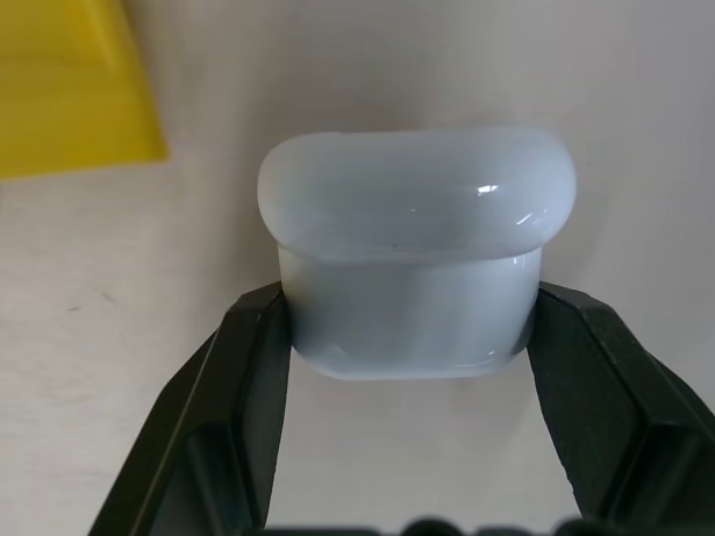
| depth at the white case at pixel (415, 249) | 7.3 centimetres. |
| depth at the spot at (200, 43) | 8.5 centimetres. |
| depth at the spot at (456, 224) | 7.1 centimetres. |
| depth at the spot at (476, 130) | 7.4 centimetres. |
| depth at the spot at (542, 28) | 9.0 centimetres. |
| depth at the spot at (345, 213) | 7.1 centimetres. |
